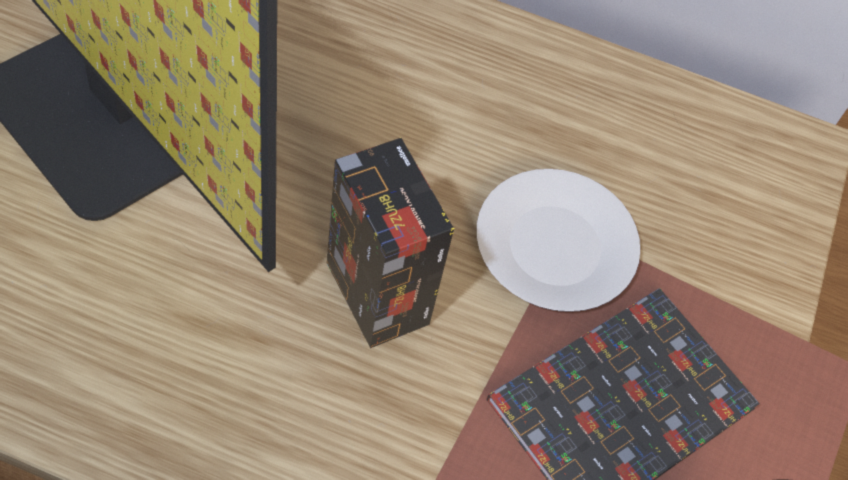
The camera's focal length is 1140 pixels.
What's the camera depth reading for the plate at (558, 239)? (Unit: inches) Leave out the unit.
45.0
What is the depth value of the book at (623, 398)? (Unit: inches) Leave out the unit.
41.4
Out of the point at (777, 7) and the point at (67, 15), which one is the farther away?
point at (777, 7)
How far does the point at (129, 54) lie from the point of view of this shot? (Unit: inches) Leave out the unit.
38.3
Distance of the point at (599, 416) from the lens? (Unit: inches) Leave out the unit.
40.9
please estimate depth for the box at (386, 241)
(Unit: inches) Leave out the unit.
36.2
